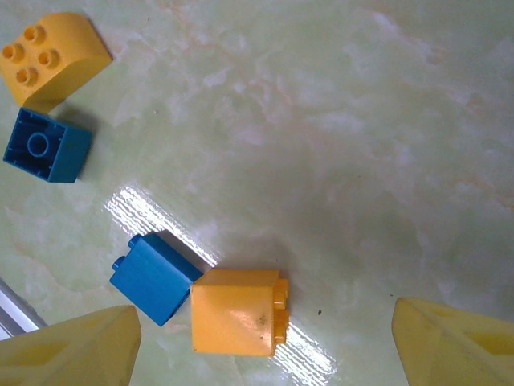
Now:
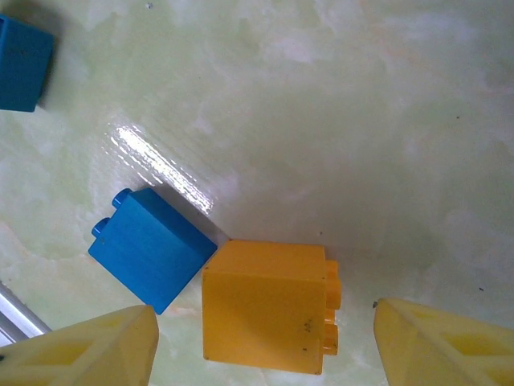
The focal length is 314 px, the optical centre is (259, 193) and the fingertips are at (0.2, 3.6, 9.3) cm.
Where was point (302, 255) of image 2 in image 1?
[261, 274]
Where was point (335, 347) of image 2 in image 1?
[284, 336]
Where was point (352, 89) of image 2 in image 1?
[289, 161]
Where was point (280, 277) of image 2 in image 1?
[243, 286]
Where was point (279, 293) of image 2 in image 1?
[243, 297]
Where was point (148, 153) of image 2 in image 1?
[154, 209]
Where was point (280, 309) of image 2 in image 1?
[243, 309]
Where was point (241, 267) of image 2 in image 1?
[218, 282]
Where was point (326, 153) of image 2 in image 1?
[276, 204]
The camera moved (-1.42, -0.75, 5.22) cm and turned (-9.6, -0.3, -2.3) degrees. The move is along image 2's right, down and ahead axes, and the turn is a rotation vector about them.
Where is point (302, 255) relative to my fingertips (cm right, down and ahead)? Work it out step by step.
In image 1: (261, 274)
Lens distortion: small
Without the rotation = (261, 274) rotated by (9.6, 0.3, 2.3) degrees = (260, 220)
Shift in x = 260 - 302 = -42 px
Pixels from centre = 260 - 259 = 1 px
Depth = (focal length * move right - pixels from centre * move ahead) / shift = (314 * (-1.42) - 1 * 5.22) / (-42) = (-445.88 - 5.22) / (-42) = -451.1 / (-42) = 10.7 cm
Right of the camera = (x - centre x) * depth / focal length = (302 - 259) * 10.7 / 314 = 1.5 cm
Down from the camera = (y - centre y) * depth / focal length = (255 - 193) * 10.7 / 314 = 2.1 cm
From the fingertips = (right, down, depth) - fingertips = (1.5, 2.1, 10.7) - (0.2, 3.6, 9.3) = (1.3, -1.5, 1.4) cm
Between the fingers? no
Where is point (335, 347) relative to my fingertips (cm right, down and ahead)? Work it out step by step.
In image 1: (284, 336)
Lens distortion: small
Without the rotation = (284, 336) rotated by (9.6, 0.3, 2.3) degrees = (280, 277)
Shift in y = 277 - 347 = -70 px
Pixels from centre = 277 - 193 = 84 px
Depth = (focal length * move down - pixels from centre * move ahead) / shift = (314 * (-0.75) - 84 * 5.22) / (-70) = (-235.5 - 438.48) / (-70) = -673.98 / (-70) = 9.6 cm
Right of the camera = (x - centre x) * depth / focal length = (335 - 259) * 9.6 / 314 = 2.3 cm
Down from the camera = (y - centre y) * depth / focal length = (347 - 193) * 9.6 / 314 = 4.7 cm
From the fingertips = (right, down, depth) - fingertips = (2.3, 4.7, 9.6) - (0.2, 3.6, 9.3) = (2.1, 1.1, 0.3) cm
Between the fingers? maybe
